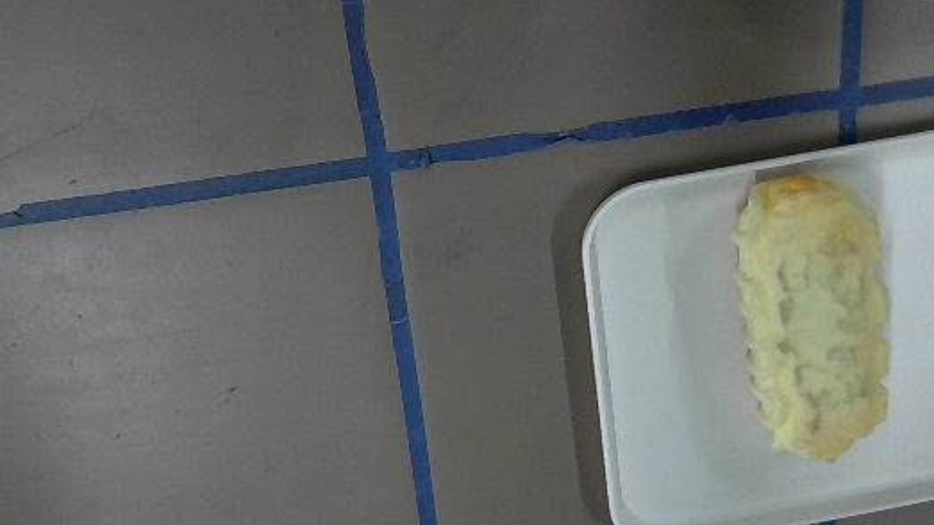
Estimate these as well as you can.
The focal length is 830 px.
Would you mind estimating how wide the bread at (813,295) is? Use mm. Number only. 67
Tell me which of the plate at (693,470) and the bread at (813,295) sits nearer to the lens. bread
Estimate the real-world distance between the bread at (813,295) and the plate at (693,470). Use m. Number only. 0.13
